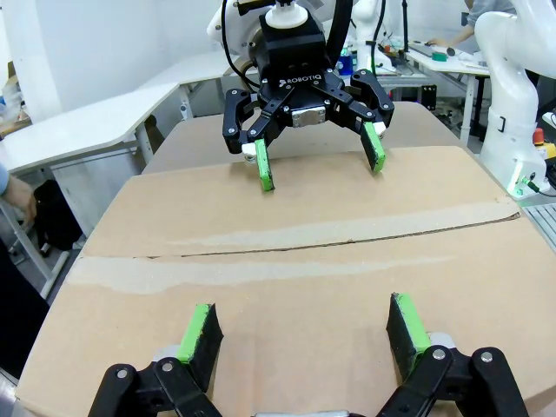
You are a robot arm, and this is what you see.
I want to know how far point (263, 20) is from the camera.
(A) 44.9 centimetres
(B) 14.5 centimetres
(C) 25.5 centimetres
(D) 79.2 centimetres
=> (C)
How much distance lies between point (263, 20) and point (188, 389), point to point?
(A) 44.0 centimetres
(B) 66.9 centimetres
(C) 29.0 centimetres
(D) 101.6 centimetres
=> (C)
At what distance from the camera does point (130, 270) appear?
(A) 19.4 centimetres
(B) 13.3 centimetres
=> (A)
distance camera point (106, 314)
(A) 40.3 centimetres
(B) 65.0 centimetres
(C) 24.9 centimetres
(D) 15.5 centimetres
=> (D)
